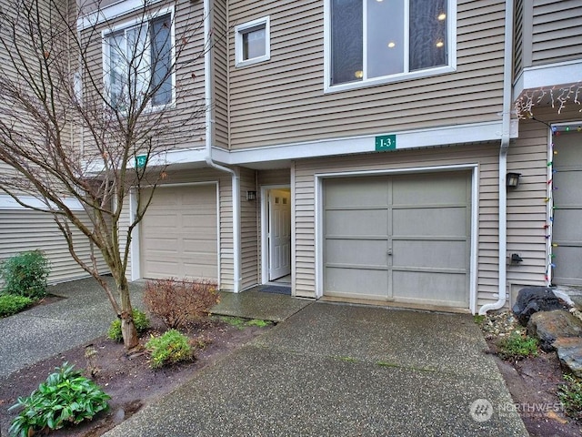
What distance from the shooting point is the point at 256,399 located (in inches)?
106

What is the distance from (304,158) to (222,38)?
276 centimetres

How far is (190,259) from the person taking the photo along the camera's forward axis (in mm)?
6973

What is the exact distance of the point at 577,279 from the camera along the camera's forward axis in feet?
14.9

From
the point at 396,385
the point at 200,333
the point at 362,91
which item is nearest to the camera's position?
the point at 396,385

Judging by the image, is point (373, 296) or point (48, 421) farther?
point (373, 296)

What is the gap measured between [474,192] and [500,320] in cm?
181

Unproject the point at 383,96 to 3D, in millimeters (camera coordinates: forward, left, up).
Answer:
(5000, -1427, 1890)

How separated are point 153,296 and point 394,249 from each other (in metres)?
3.72

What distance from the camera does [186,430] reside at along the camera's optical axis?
2336mm

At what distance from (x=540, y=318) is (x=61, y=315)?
666cm

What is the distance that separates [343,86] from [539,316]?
4.14 m

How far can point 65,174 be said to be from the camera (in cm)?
347

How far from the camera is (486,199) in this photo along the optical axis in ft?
15.2

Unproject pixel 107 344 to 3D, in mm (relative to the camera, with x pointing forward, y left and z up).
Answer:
(3861, 2187, -1503)

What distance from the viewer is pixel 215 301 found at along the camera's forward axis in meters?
4.46

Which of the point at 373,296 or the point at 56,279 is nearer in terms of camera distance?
the point at 373,296

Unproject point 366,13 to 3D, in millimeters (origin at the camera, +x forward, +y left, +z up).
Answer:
(5066, -1175, 3211)

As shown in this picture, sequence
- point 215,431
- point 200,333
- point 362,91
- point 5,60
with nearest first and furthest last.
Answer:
point 215,431 → point 200,333 → point 362,91 → point 5,60

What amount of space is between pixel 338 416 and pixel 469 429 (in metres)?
0.92

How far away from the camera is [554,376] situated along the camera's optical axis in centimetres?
296

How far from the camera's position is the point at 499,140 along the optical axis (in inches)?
175

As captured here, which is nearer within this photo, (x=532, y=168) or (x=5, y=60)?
(x=532, y=168)
